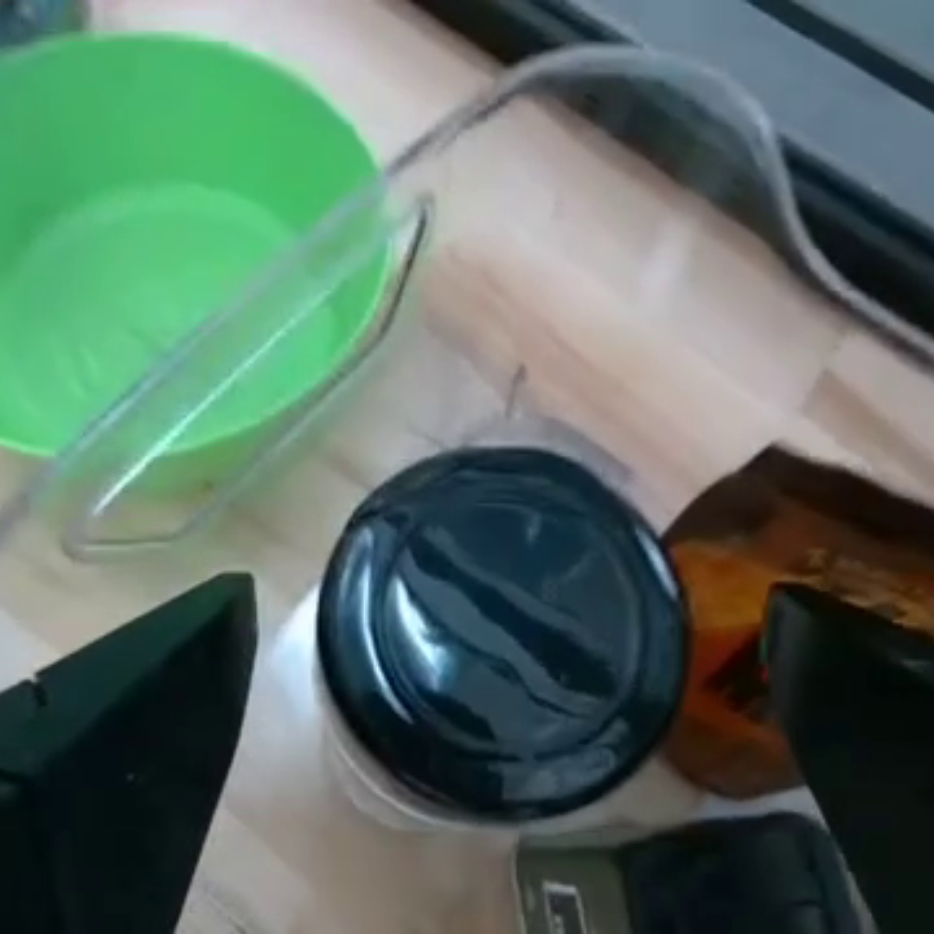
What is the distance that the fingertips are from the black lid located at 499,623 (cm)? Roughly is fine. 1
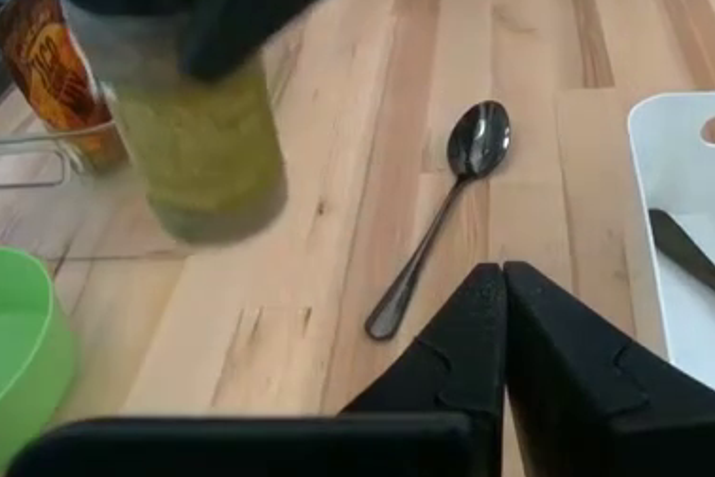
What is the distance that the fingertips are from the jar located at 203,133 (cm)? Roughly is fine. 10
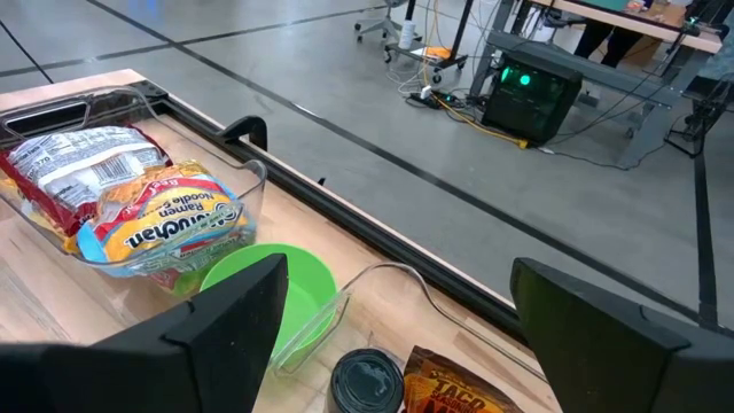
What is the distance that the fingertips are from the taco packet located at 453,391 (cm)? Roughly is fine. 18
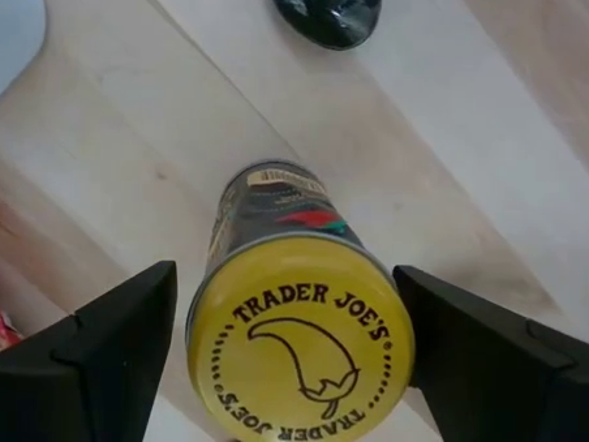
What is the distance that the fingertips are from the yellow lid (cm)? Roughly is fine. 3
